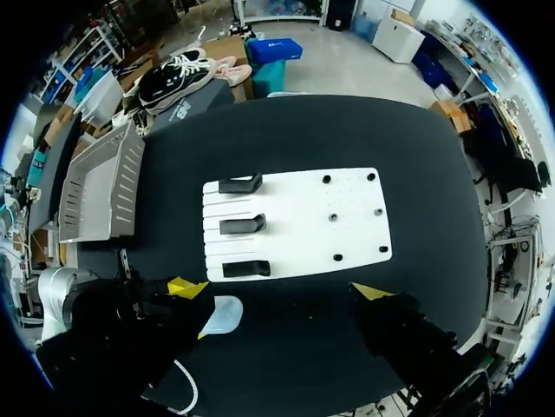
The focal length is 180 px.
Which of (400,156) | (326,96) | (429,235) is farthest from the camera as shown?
(326,96)

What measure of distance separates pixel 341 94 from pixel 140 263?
1.65 metres

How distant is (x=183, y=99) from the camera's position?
1.543 ft

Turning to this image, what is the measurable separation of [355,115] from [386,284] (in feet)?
1.07

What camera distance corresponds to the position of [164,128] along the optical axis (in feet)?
1.05

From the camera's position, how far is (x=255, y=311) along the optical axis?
0.26 m

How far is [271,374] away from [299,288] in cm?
17.8

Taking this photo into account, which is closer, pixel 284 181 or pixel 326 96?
pixel 284 181

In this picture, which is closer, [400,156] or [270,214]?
[270,214]

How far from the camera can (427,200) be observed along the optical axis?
0.28 m

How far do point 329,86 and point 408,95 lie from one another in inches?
37.07

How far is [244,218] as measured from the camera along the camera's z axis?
0.27 m

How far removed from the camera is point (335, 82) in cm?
123.5

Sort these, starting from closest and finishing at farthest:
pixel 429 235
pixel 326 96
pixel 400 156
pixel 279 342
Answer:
pixel 279 342
pixel 429 235
pixel 400 156
pixel 326 96

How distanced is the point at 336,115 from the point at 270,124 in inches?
5.28

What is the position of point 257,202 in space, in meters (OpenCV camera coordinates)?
(-0.035, -0.023, 0.276)

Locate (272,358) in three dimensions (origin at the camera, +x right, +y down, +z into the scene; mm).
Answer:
(-15, 236, 243)

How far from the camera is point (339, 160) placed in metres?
0.29

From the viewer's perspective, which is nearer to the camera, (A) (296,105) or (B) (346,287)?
(B) (346,287)

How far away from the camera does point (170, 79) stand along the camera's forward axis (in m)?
0.38

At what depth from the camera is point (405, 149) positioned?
29.9 cm

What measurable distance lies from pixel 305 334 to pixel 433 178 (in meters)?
0.40

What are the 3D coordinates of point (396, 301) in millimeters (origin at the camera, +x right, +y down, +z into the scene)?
(53, 39, 66)
